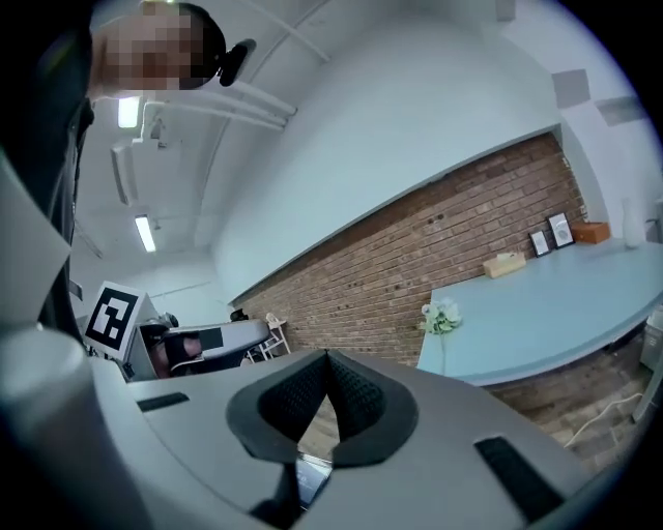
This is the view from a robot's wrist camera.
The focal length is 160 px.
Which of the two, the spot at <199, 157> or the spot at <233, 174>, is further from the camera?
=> The spot at <233, 174>.
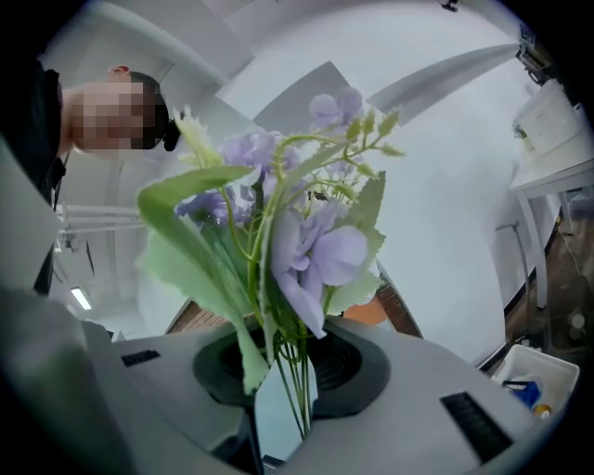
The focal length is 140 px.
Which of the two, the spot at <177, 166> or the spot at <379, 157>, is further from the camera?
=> The spot at <177, 166>.
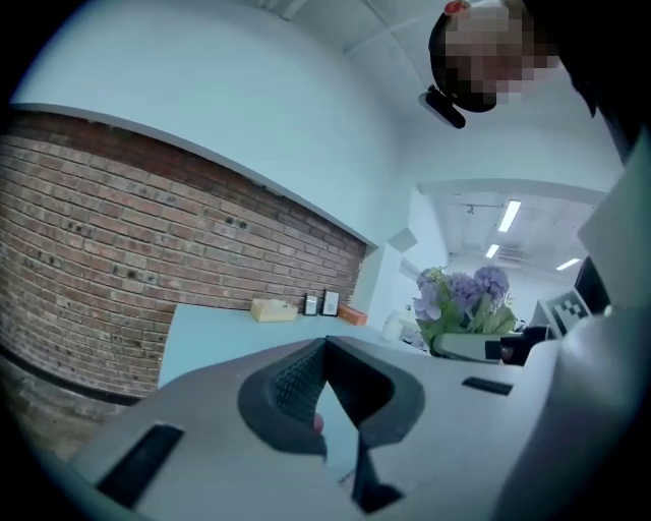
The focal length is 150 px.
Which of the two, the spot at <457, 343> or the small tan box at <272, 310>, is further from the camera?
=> The small tan box at <272, 310>.
